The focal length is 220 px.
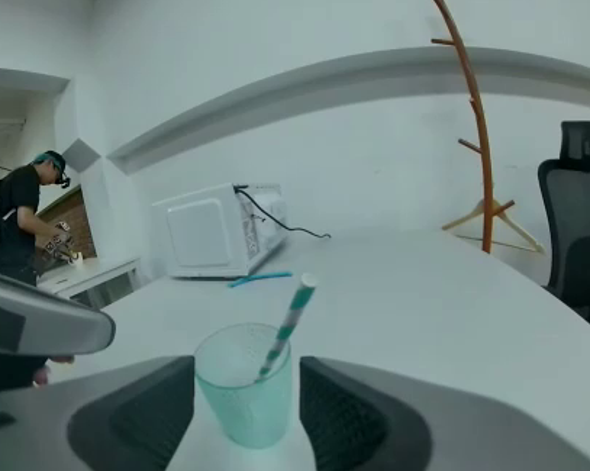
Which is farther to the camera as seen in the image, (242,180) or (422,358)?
(242,180)

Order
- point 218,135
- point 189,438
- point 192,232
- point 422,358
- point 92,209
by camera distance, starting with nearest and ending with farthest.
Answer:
point 189,438 < point 422,358 < point 192,232 < point 218,135 < point 92,209

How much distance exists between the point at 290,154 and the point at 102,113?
1307 mm

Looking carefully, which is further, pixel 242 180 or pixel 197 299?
pixel 242 180

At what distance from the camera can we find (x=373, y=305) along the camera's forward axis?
37.7 cm

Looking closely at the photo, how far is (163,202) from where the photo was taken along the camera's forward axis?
0.540 meters

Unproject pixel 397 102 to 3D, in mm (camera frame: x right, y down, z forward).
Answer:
(473, -580, 889)

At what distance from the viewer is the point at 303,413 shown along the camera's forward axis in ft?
0.340

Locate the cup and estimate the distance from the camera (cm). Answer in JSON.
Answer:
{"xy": [244, 410], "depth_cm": 11.8}

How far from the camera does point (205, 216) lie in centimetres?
52.2

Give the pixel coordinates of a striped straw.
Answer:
[290, 321]

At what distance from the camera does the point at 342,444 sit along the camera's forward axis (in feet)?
0.242

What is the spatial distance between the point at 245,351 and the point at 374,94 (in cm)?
110.4

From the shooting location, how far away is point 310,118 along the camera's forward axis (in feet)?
3.181

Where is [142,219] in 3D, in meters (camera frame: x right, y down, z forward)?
(-1.029, -0.125, 1.262)

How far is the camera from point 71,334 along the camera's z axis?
69 mm

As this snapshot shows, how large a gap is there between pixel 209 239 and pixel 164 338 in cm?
28.2

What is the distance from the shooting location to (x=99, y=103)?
0.994 metres

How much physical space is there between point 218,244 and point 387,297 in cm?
40.2
